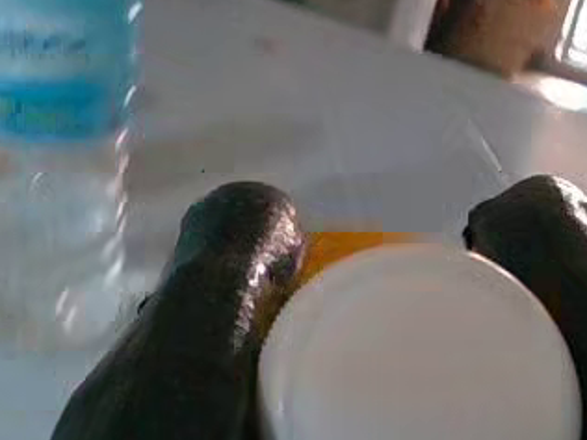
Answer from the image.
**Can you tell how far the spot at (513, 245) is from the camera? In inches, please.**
3.2in.

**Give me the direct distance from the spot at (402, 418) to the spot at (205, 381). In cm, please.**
1.7cm.

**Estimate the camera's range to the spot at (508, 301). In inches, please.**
2.7in.

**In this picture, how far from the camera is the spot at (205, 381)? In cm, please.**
6.4cm.

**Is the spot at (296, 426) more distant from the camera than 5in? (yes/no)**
No.

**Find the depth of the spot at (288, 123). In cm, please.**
52.7cm.

